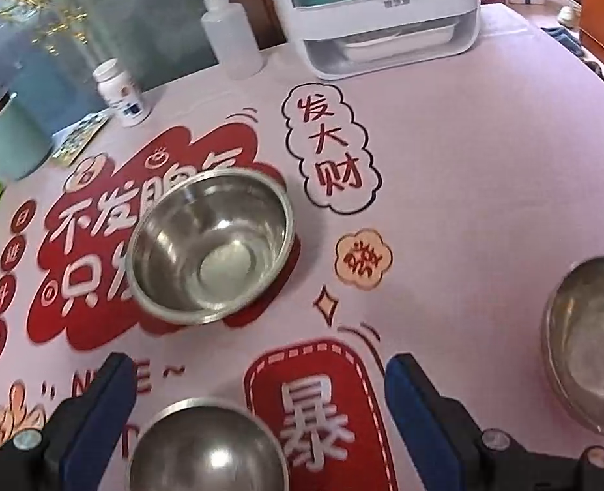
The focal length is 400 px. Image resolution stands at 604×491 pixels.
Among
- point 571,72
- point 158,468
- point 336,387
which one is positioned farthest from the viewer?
point 571,72

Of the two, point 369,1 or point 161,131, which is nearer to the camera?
point 369,1

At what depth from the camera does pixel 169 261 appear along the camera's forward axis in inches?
13.96

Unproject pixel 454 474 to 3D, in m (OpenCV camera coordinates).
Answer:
(0.034, 0.048, 0.071)

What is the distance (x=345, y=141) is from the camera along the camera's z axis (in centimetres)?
42.0

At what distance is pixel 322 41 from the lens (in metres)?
0.429

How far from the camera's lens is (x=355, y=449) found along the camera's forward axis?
0.253 meters

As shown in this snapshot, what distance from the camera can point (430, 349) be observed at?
0.282 meters

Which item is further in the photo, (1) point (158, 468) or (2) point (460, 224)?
(2) point (460, 224)

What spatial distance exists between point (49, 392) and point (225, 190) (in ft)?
0.889

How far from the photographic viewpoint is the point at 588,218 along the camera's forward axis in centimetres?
30.5

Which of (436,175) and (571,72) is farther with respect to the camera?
(571,72)

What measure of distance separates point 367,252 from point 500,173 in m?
0.161

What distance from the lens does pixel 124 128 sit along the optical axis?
0.539 m

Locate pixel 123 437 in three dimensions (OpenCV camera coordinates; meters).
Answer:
(-0.148, 0.164, 0.285)

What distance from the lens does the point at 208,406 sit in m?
0.234

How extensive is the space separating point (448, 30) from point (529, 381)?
0.417 metres

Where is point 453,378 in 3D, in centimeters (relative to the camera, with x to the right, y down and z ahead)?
(11.3, 9.6, 26.5)

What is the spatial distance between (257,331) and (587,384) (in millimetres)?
265

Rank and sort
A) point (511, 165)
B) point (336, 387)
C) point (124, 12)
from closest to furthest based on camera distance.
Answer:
point (336, 387)
point (511, 165)
point (124, 12)

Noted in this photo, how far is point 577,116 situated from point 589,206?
138 mm

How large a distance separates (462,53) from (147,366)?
1.761 ft

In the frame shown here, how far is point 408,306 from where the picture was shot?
304 mm
